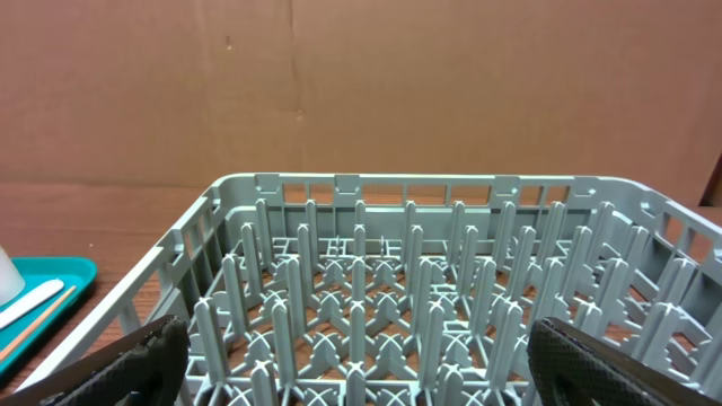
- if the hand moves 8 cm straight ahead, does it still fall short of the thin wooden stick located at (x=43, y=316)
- yes
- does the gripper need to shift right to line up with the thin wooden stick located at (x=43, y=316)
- no
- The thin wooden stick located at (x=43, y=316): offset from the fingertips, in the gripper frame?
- left by 30.3 cm, down by 17.3 cm and forward by 19.7 cm
